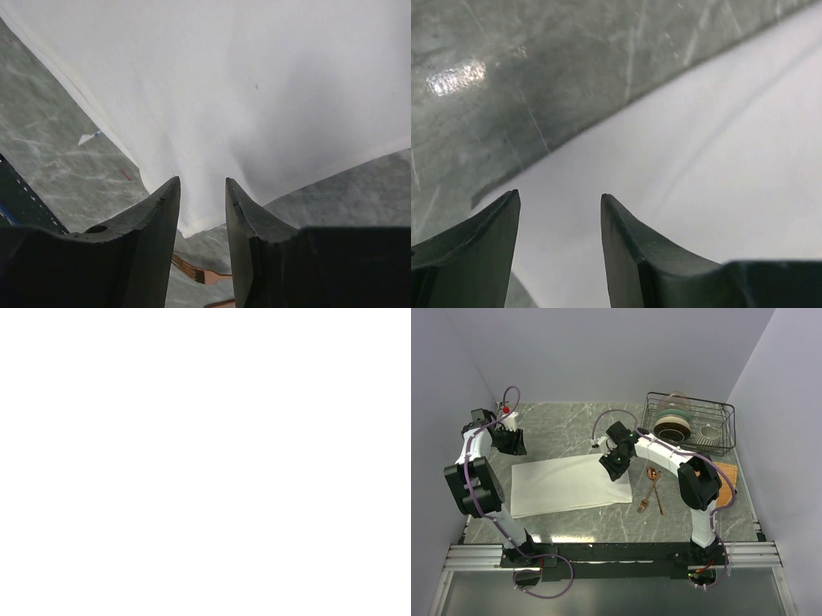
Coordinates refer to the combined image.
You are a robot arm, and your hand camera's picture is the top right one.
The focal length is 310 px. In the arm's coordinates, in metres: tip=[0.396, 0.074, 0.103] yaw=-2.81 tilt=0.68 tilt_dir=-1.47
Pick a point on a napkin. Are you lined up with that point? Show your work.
Napkin: at (716, 169)
Spot straight below the gripper: (543, 160)
Gap right in the picture ≈ 0.149 m
Gap up in the picture ≈ -0.013 m
Picture right, in the arm's axes = (cos(yaw), sin(yaw)) = (cos(-2.81), sin(-2.81)) = (-0.946, -0.326)
Picture up, in the arm's axes = (-sin(yaw), cos(yaw)) = (0.326, -0.946)
Move = gap right × picture right + gap up × picture up = 0.149 × (-0.946, -0.326) + (-0.013) × (0.326, -0.946) = (-0.145, -0.036) m
Goal = tip + move = (0.396, 0.074) + (-0.145, -0.036) = (0.251, 0.038) m
Length of the move = √((-0.145)² + (-0.036)²) = 0.149 m
Lined up (within 0.02 m)? 0.149 ≥ 0.02, so no
